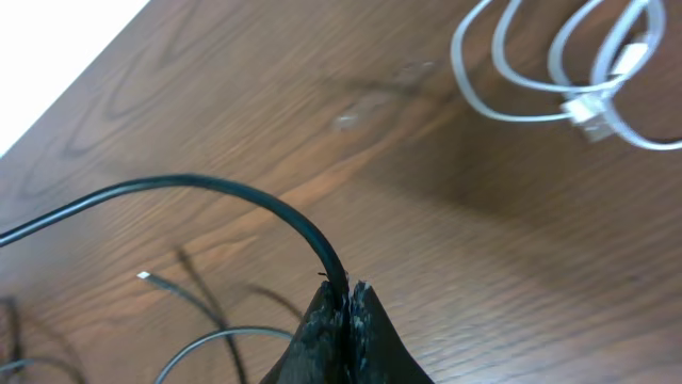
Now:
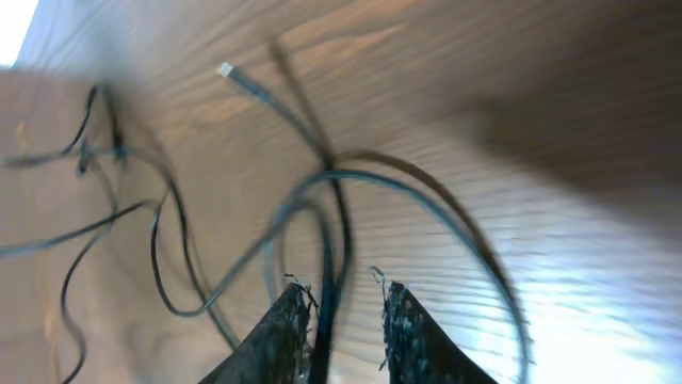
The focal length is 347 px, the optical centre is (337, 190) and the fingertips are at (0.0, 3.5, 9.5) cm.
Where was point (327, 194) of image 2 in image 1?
[224, 351]
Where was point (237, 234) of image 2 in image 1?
out of view
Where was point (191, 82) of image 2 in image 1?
[108, 285]
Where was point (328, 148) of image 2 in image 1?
[225, 319]
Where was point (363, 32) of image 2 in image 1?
[236, 240]
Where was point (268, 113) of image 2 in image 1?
[177, 300]
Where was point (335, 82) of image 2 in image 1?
[223, 272]
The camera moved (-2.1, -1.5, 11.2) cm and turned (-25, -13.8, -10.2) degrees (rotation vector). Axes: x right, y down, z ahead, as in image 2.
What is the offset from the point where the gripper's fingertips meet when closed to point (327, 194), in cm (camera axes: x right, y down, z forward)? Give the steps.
In image 1: (224, 351)
Lens distortion: small, but the shift is too small to rely on once the turn is undone
Depth ≈ 20.3 cm
Right of the camera = (x − centre x) × depth ÷ focal length = (327 − 337) × 20.3 ÷ 347 = -0.6 cm
Down from the camera = (y − centre y) × depth ÷ focal length = (194 − 190) × 20.3 ÷ 347 = 0.2 cm
Offset = (right, down, depth) − fingertips = (-0.6, 0.2, 20.3) − (0.0, 3.5, 9.5) = (-0.6, -3.3, 10.8) cm
Between the fingers? no
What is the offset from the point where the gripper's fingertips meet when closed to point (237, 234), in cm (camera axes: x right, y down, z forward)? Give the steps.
In image 1: out of view, so can't triangulate
Depth ≈ 26.7 cm
Right of the camera = (x − centre x) × depth ÷ focal length = (237 − 337) × 26.7 ÷ 347 = -7.7 cm
Down from the camera = (y − centre y) × depth ÷ focal length = (234 − 190) × 26.7 ÷ 347 = 3.4 cm
Offset = (right, down, depth) − fingertips = (-7.7, 3.4, 26.7) − (0.0, 3.5, 9.5) = (-7.7, -0.1, 17.2) cm
Between the fingers? no
